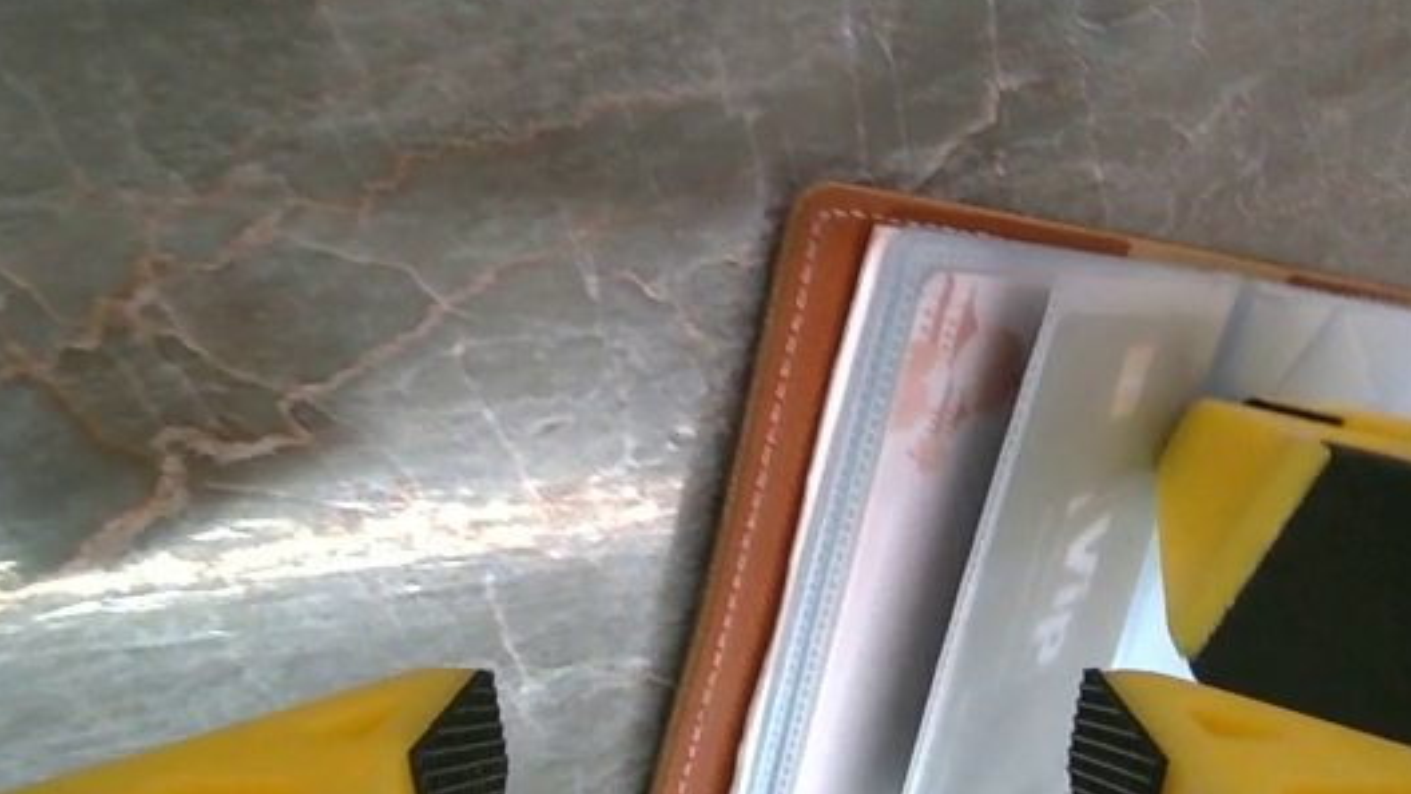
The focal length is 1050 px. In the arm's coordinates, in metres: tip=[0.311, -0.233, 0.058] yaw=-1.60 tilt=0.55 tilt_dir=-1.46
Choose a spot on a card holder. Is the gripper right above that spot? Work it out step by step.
Card holder: at (829, 225)
Spot straight below the gripper: (596, 493)
Gap right in the image: about 0.031 m
Gap up in the image: about 0.031 m
Image right, in the arm's axes = (cos(yaw), sin(yaw)) = (cos(-1.60), sin(-1.60)) = (-0.029, -1.000)
Image up, in the arm's axes = (-sin(yaw), cos(yaw)) = (1.000, -0.029)
Move = gap right * image right + gap up * image up = 0.031 * (-0.029, -1.000) + 0.031 * (1.000, -0.029) = (0.030, -0.032) m
Target = tip + move = (0.311, -0.233) + (0.030, -0.032) = (0.341, -0.265) m
Distance to move = sqrt(0.030^2 + (-0.032)^2) = 0.044 m
Lined up (within 0.02 m)? 0.044 >= 0.02, so no
